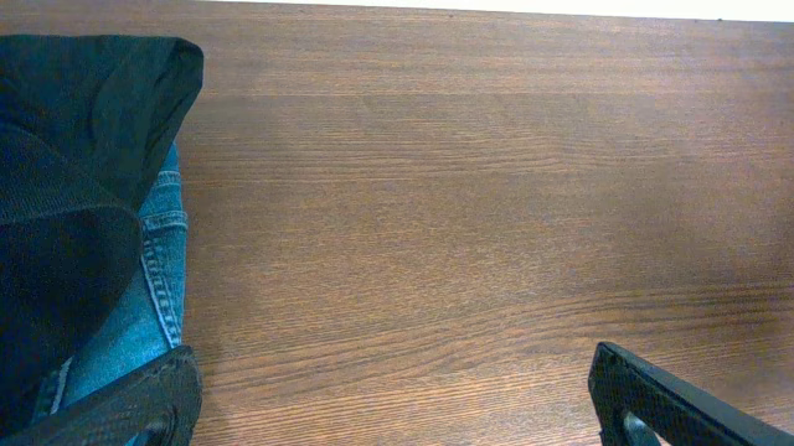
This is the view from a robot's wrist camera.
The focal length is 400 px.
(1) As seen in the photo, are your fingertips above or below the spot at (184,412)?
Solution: Above
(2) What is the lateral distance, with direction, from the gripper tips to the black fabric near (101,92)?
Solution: Left by 20.0 cm
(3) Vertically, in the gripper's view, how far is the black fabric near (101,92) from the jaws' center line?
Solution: Up by 3.4 cm
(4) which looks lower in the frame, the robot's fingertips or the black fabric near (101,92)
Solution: The robot's fingertips
